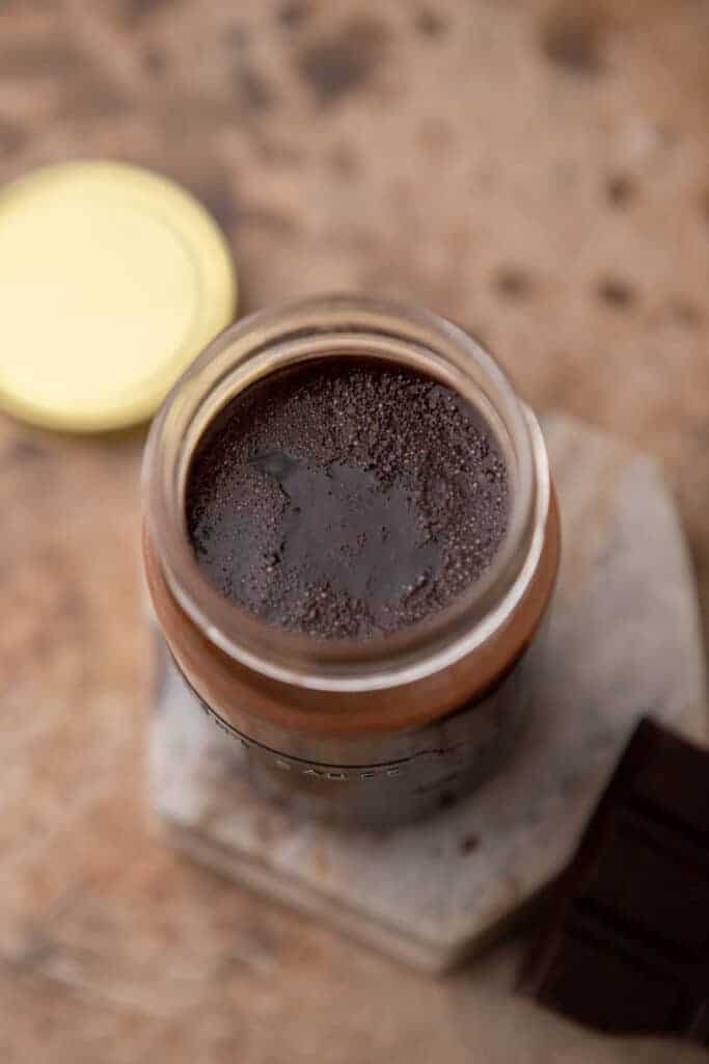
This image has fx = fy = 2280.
<question>I want to know how far the chocolate syrup is from the camera. Answer in cm. Round it. Use a full sentence.</question>
<answer>The range from the camera to the chocolate syrup is 40 centimetres.</answer>
<question>Grasp planning: width of the chocolate syrup (cm)? Round it. Use a full sentence.</question>
<answer>Edge to edge, the chocolate syrup spans 6 centimetres.</answer>
<question>Give your best guess for how wide the glass jar near (382,683) is. Answer in cm. Round it. Use a full sentence.</question>
<answer>For the glass jar near (382,683), the width is 7 centimetres.</answer>
